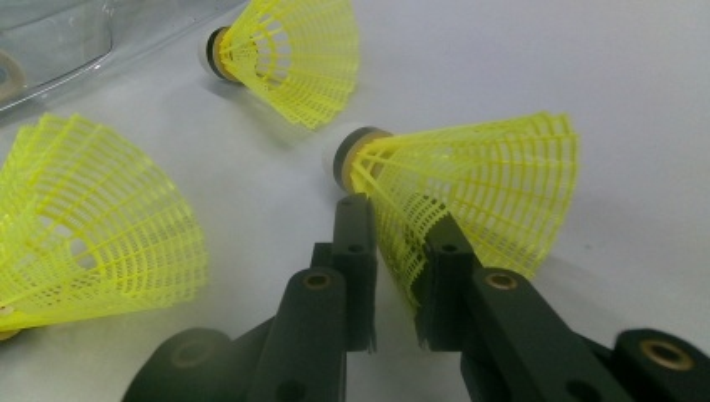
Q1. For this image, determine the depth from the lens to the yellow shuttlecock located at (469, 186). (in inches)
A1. approximately 4.3 inches

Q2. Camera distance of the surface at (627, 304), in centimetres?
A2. approximately 11.1 centimetres

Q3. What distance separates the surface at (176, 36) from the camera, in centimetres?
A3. approximately 23.7 centimetres

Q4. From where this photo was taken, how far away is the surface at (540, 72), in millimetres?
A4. approximately 183 millimetres

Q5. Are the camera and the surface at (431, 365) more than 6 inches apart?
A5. no

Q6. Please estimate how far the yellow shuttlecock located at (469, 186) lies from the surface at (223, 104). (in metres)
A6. approximately 0.137 metres

